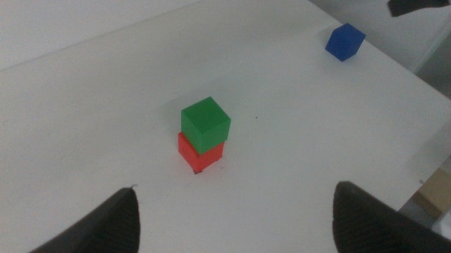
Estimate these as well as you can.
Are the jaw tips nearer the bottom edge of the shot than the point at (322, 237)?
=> No.
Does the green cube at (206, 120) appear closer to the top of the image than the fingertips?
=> Yes.
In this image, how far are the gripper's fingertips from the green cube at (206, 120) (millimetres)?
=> Close to 311 mm.
